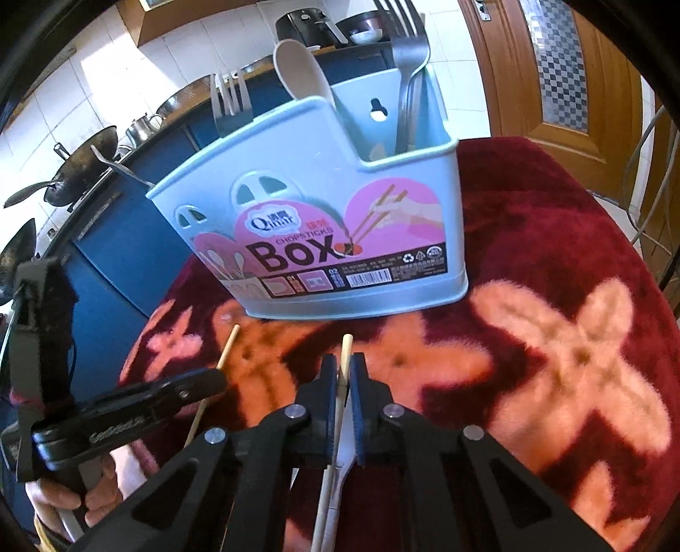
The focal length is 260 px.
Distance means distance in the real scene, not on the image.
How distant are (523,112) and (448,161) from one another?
1.399m

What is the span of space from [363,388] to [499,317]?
107mm

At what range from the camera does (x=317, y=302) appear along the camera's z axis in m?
0.182

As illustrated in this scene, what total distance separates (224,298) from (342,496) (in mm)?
221

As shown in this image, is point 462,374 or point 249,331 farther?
point 249,331

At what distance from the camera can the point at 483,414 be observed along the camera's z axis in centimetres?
10.8

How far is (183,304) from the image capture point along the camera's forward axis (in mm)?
281

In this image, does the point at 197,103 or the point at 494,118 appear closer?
the point at 197,103

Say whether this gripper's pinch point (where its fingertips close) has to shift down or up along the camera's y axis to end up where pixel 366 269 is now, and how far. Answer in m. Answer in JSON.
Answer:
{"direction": "up", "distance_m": 0.051}

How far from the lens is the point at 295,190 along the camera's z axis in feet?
0.373

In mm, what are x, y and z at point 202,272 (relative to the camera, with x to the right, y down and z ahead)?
(-189, -31, 319)

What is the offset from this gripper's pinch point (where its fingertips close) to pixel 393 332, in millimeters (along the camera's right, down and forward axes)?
(32, -13, 33)

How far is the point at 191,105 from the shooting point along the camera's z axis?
1.375ft

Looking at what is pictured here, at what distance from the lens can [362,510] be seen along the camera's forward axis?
96 mm

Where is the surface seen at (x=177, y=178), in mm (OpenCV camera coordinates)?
(-92, -65, 115)

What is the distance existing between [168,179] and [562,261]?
0.275 meters

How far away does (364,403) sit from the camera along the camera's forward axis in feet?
0.278

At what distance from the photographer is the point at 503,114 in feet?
2.934

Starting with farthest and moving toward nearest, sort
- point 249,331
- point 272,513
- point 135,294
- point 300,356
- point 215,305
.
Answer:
point 135,294, point 215,305, point 249,331, point 300,356, point 272,513

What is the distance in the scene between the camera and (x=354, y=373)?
0.104 meters

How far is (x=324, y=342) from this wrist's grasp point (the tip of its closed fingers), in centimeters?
4.9

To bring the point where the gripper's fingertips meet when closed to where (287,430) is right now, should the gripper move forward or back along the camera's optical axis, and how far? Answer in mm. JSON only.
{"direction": "back", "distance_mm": 59}

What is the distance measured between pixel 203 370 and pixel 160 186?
0.416ft

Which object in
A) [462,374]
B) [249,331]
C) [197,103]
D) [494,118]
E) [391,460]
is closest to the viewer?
[391,460]

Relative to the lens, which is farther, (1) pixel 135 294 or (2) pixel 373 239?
(1) pixel 135 294

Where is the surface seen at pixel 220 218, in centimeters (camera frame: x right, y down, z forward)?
(-6.9, -4.4, 13.4)

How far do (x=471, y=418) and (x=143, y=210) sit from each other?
0.684m
